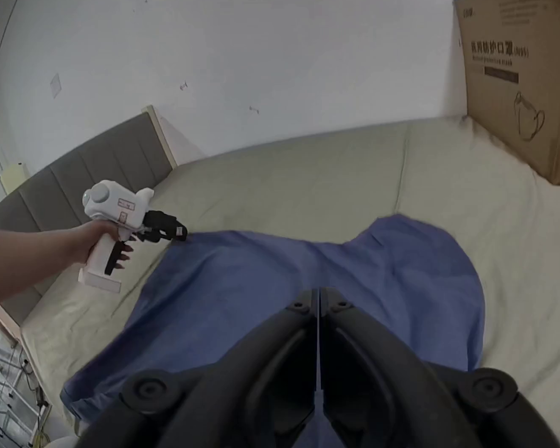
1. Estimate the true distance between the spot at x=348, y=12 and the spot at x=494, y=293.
The spot at x=348, y=12 and the spot at x=494, y=293 sit about 0.991 metres from each other.
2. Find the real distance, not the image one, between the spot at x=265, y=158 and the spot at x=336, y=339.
The spot at x=265, y=158 and the spot at x=336, y=339 are 0.856 metres apart.
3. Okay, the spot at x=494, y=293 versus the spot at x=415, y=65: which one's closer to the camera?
The spot at x=494, y=293 and the spot at x=415, y=65 differ in depth, and the closer of them is the spot at x=494, y=293.
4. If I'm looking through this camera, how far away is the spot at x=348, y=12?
In this image, the depth of the spot at x=348, y=12 is roughly 0.643 metres.
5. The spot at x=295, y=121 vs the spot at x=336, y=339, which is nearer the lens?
Of the spot at x=295, y=121 and the spot at x=336, y=339, the one in front from the camera's view is the spot at x=336, y=339.
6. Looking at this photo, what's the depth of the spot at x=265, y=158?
The camera sees the spot at x=265, y=158 at a depth of 0.885 metres.
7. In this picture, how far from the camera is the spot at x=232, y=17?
Looking through the camera, the spot at x=232, y=17 is about 0.758 metres away.
